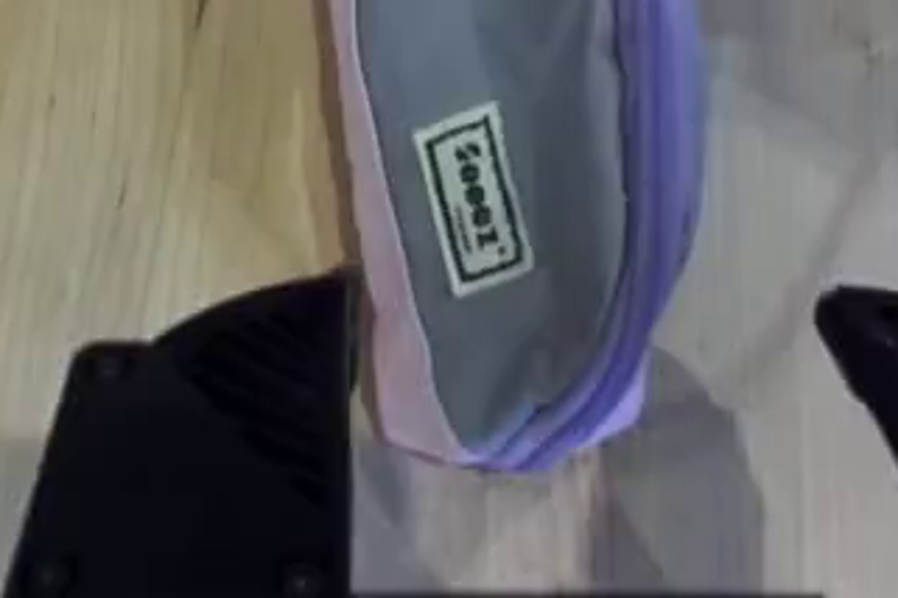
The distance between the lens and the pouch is 22.2 cm.
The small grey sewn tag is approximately 1.9 cm in width.
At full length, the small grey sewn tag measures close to 3.8 cm.
